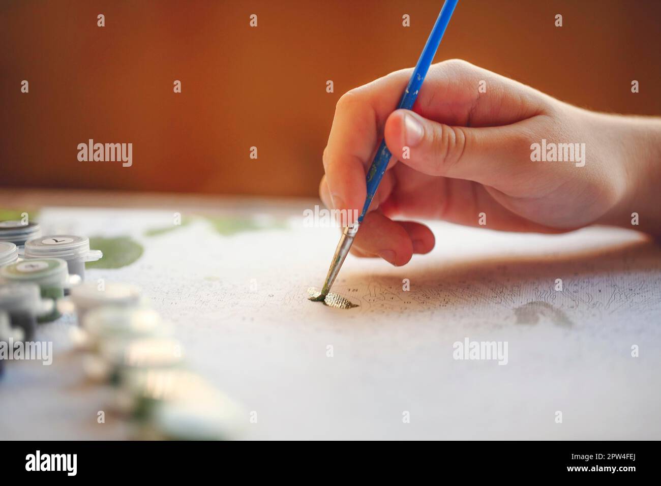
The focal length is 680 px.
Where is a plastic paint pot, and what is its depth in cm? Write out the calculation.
Position in the image: (181, 407)
Opposite edges: (121, 390), (243, 424)
Size in pixels = sqrt((243 - 121)^2 + (424 - 390)^2) = 127 px
Real size ≈ 2.9 cm
Depth = focal length * real size / size in pixels = 680 * 2.9 / 127 = 15.5 cm
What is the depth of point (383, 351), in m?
0.181
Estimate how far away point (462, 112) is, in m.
0.223
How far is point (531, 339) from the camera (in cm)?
18.8
